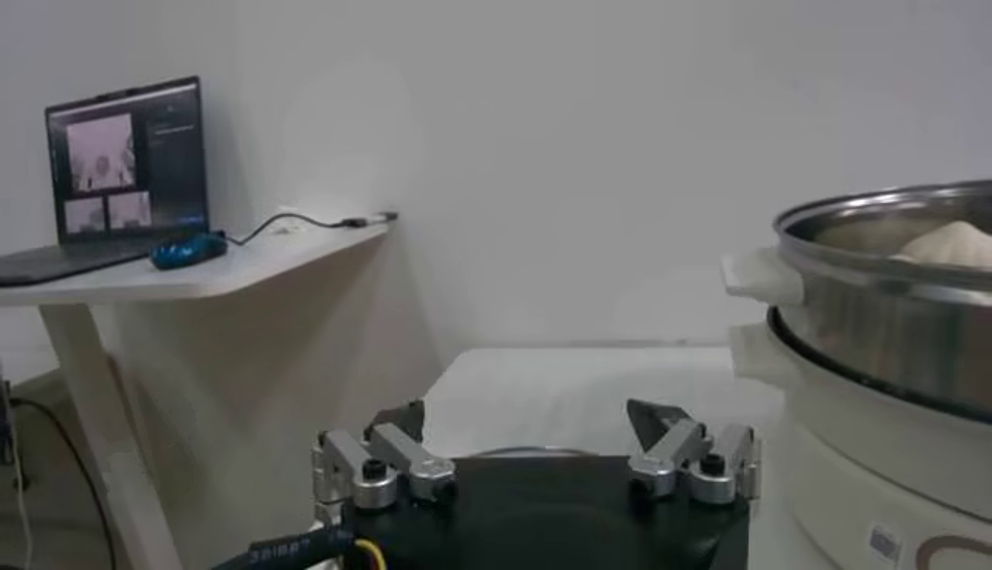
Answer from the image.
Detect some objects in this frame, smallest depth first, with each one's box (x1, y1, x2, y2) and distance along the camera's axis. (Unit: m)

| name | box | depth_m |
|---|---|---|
| white electric steamer pot | [722, 181, 992, 570] | 0.263 |
| white steamed bun | [896, 221, 992, 270] | 0.366 |
| blue computer mouse | [149, 231, 228, 271] | 0.571 |
| black laptop | [0, 77, 209, 287] | 0.861 |

